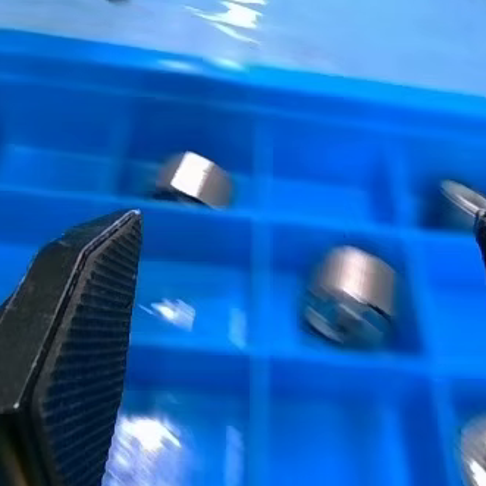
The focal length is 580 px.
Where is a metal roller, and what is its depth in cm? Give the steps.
Pixel: (348, 300)
Edge pixels: (335, 342), (375, 257)
Apparent size = sqrt((375 - 335)^2 + (342 - 257)^2) = 94 px
Actual size: about 3.0 cm
Distance = focal length * actual size / apparent size = 580 * 3.0 / 94 = 18.5 cm
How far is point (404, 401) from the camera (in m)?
0.18
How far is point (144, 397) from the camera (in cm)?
17.0
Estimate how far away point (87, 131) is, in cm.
21.0
